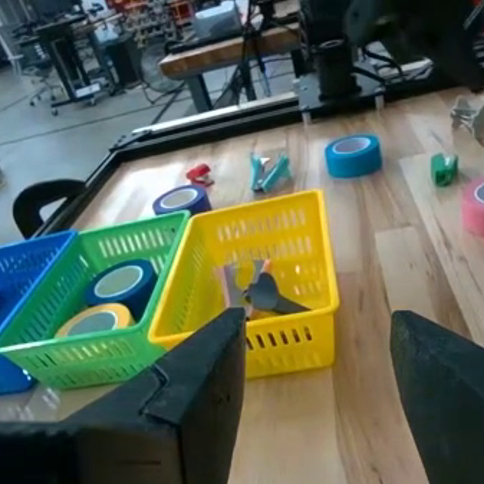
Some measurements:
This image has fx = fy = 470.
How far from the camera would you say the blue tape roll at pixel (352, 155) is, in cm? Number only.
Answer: 50.8
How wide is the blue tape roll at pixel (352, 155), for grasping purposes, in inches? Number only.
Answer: 2.5
